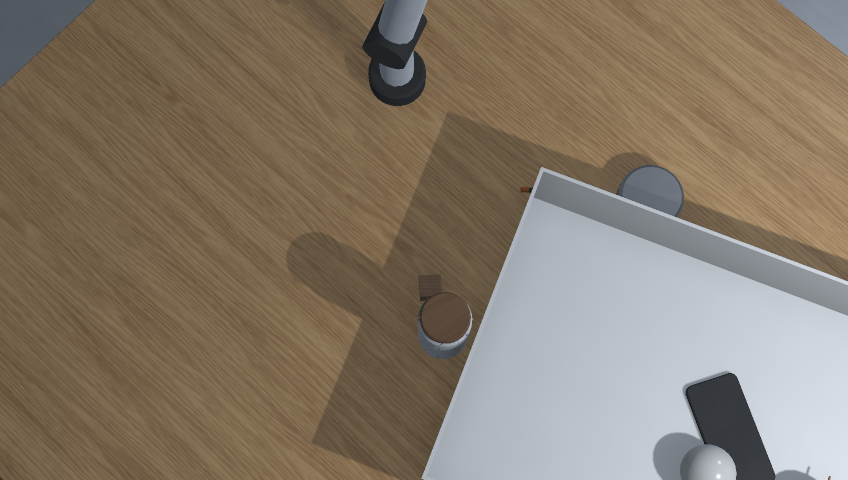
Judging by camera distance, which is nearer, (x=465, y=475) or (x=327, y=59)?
(x=465, y=475)

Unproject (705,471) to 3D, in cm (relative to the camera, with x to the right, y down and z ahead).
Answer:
(33.5, 27.6, 122.9)

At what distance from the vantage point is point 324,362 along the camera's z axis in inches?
52.27

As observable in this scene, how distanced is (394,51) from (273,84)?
0.807 ft

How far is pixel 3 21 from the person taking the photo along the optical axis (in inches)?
83.87

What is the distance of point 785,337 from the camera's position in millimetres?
1334

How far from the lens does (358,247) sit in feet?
4.47

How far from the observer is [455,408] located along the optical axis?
1312mm

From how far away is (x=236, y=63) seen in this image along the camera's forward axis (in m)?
1.42

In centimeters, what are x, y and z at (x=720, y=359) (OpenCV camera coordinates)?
(38.1, 15.4, 132.7)

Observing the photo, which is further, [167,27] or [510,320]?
[167,27]

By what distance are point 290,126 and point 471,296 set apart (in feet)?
1.11

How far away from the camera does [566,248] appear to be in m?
1.36

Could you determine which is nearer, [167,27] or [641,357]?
[641,357]

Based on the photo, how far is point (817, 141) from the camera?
1399 millimetres

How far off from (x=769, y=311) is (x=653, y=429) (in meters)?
0.22

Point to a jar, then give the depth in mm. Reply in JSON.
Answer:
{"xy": [444, 325], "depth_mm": 1191}

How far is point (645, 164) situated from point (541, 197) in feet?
0.50
